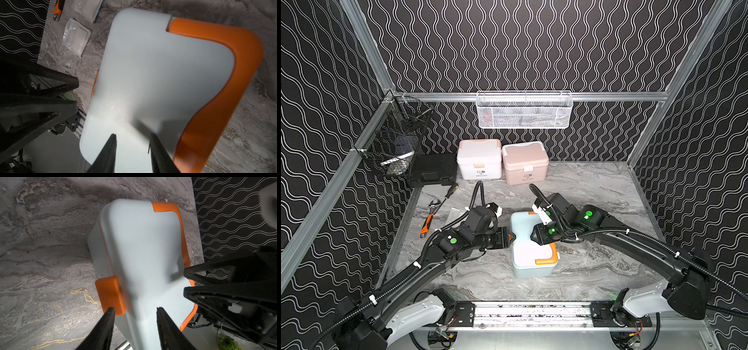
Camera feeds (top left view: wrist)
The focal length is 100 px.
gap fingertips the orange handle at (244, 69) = 10.9 cm
